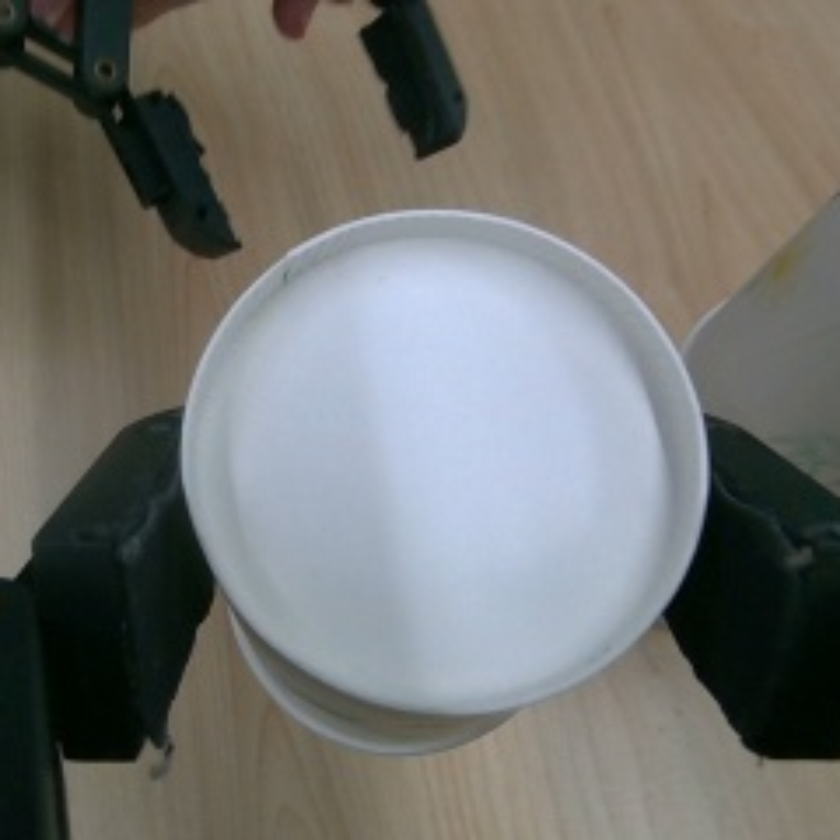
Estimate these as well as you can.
1. width of the white paper cup seen at (x=449, y=470)?
A) 0.09 meters
B) 0.06 meters
C) 0.02 meters
D) 0.03 meters
B) 0.06 meters
2. Say the depth of the white paper cup seen at (x=449, y=470).
A) 0.17 meters
B) 0.08 meters
C) 0.06 meters
D) 0.12 meters
B) 0.08 meters
